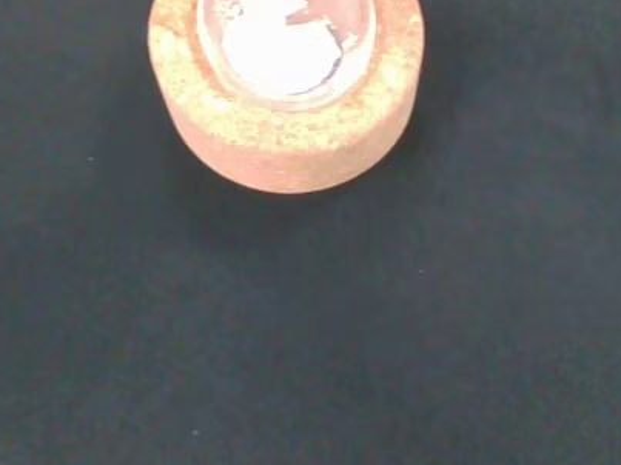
- Please estimate how far the surface at (136, 120) lies from the surface at (190, 174). (Unit: inches) A rough figure will do.
- about 1 inch
- So how far away from us is the surface at (136, 120) in this picture in inches? A rough figure will do.
- about 12 inches
- What's the distance from my viewpoint to the surface at (199, 205) in inches? A rough figure will do.
- about 11 inches
- Is the surface at (449, 0) more distant from the camera than 30 inches? Return a boolean.
- false
- Depth reading at the surface at (401, 147) in inches? A rough figure will do.
- about 11 inches
- Estimate, in the real 3D scene, the distance from the surface at (449, 0) to the surface at (268, 160). (Unit: inches) A rough figure will do.
- about 4 inches
